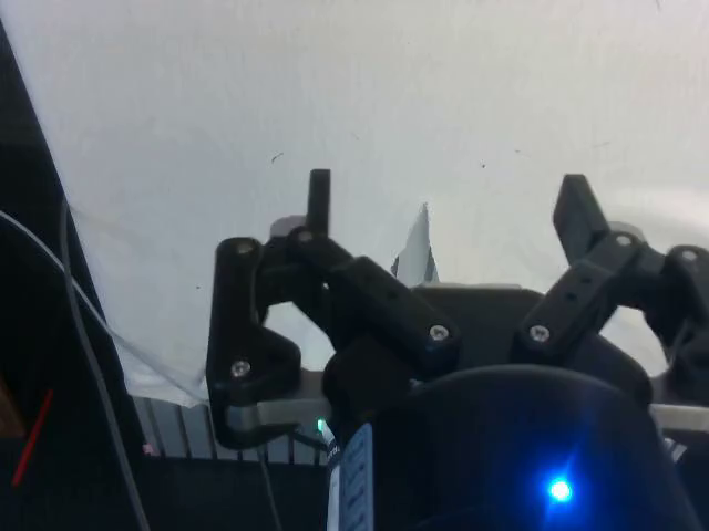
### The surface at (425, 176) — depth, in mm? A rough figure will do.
Approx. 656 millimeters.

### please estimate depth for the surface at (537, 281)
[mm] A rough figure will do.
Approx. 754 millimeters.

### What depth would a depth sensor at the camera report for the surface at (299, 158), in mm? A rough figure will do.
Approx. 646 millimeters.

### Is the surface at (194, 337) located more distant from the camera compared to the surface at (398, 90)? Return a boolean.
True

